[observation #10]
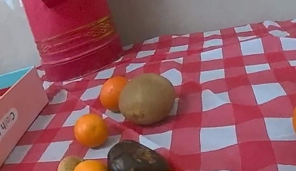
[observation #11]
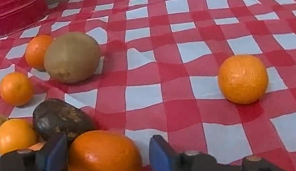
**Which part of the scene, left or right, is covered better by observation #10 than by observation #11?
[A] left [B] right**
A

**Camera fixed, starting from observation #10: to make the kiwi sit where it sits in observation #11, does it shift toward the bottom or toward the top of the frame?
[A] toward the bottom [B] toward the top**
B

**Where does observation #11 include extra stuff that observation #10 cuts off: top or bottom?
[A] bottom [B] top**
A

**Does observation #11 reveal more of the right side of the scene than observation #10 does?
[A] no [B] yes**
B

